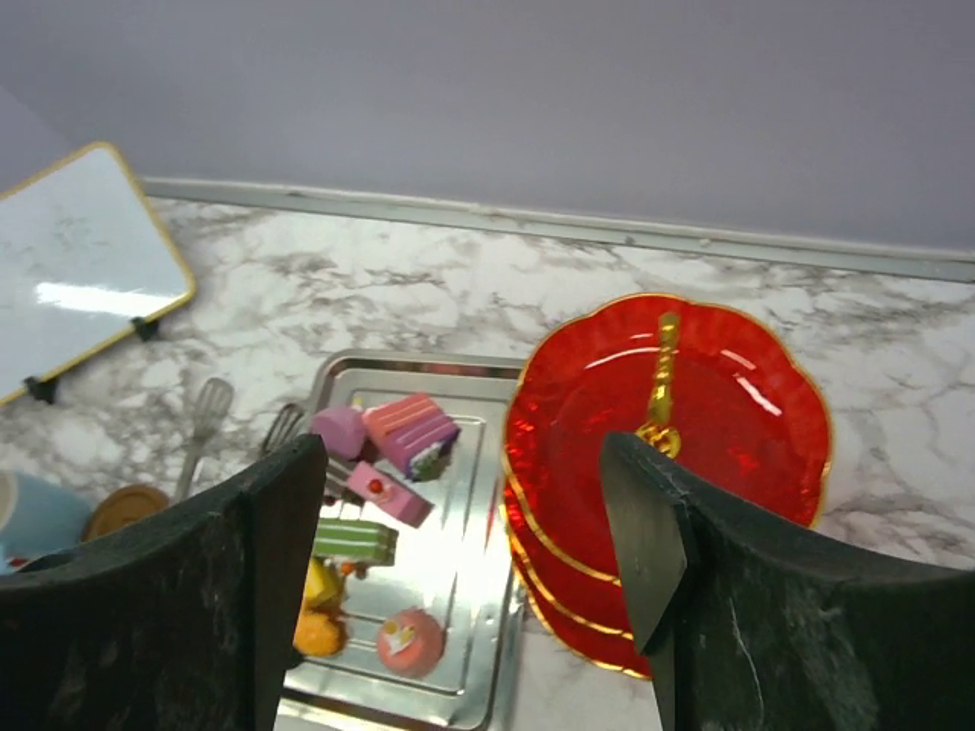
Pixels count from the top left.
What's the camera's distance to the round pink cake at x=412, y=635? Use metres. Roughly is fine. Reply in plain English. The distance between the lens and the round pink cake at x=412, y=635 is 0.49 m.
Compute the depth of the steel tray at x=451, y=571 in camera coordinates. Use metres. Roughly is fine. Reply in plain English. The camera sees the steel tray at x=451, y=571 at a depth of 0.54 m.
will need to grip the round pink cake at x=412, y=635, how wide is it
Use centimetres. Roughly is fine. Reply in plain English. A gripper closing on the round pink cake at x=412, y=635 needs an opening of about 5 cm.
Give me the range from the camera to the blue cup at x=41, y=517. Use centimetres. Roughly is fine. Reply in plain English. The depth of the blue cup at x=41, y=517 is 58 cm.
